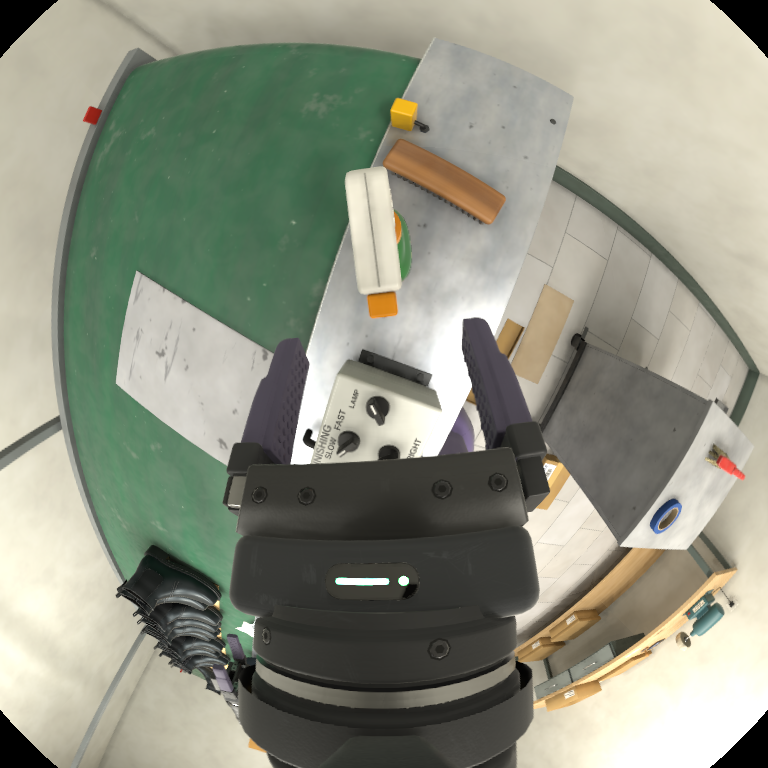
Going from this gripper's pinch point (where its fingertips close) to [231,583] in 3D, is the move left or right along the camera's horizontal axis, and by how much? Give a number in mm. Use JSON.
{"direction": "left", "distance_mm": 34}

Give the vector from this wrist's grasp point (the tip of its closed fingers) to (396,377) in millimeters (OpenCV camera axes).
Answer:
(17, 10, 266)

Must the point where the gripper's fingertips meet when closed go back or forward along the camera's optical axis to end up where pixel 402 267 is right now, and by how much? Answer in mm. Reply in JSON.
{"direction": "forward", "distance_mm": 138}

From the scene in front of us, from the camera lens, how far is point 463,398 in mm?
412

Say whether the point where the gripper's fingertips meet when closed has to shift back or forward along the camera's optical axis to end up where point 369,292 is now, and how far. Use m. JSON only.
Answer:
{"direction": "forward", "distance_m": 0.030}

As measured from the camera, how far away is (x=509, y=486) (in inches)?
2.43

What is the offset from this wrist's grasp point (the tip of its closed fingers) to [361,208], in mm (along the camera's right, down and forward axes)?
(-11, -76, 15)

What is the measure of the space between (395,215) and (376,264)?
5.9cm

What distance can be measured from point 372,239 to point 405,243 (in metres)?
0.127

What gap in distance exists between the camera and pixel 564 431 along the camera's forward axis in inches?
42.17

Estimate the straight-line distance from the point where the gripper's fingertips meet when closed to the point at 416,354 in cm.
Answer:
27.1

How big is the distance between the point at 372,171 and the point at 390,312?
0.083m

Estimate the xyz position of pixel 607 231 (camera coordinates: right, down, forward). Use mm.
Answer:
(1030, -703, 1008)

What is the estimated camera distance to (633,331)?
1.146m

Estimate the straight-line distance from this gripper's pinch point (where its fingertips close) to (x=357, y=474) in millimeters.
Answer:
72

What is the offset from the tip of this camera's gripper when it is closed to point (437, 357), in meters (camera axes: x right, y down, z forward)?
(0.072, -0.017, 0.266)

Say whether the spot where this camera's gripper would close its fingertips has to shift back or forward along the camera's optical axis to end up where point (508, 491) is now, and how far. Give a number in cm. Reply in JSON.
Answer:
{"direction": "back", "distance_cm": 6.8}

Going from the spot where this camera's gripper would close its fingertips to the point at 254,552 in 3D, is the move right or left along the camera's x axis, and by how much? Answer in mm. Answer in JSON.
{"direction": "left", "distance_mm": 28}

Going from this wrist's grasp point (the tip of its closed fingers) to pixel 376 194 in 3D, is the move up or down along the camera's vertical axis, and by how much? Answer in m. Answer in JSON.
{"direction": "up", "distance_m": 0.084}

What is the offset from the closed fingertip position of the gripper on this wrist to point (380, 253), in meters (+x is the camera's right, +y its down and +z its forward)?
(-0.001, -0.051, 0.022)
